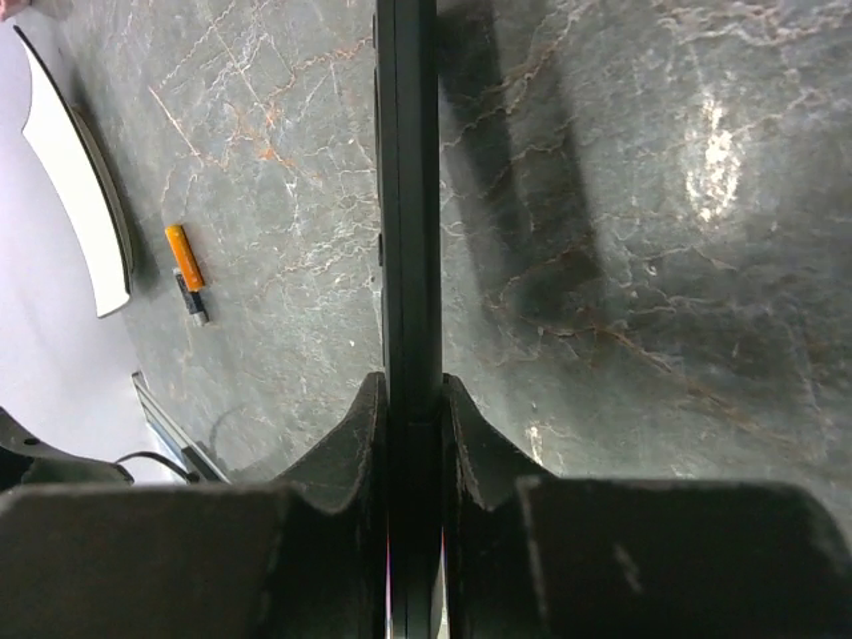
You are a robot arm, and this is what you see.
<question>Quick one: fingertip distance to the orange cylinder battery near (184,253)?</question>
<answer>246 mm.</answer>
<question>If you want to line up with the dark grey battery near (193,301), is it a left or a right move?</question>
<answer>Left.</answer>
<question>Along the approach vector, what's the offset from the TCP to the dark grey battery near (193,301)?</question>
<answer>156 mm.</answer>
